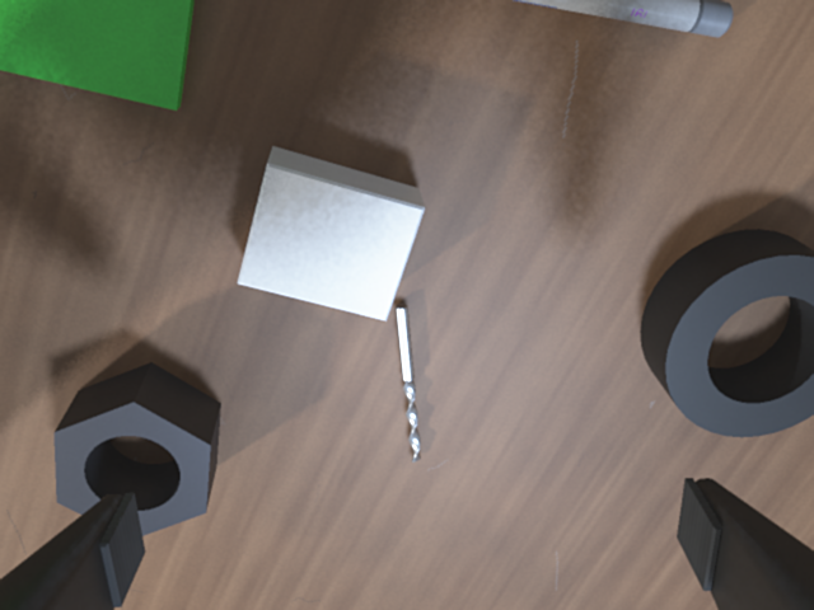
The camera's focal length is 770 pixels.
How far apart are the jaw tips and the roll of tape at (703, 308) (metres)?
approx. 0.093 m
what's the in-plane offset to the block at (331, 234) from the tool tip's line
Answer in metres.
left 0.018 m; up 0.044 m
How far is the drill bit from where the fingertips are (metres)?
approx. 0.063 m
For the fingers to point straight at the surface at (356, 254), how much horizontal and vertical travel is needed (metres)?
left 0.012 m; up 0.039 m
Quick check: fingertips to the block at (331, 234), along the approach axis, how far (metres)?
approx. 0.047 m
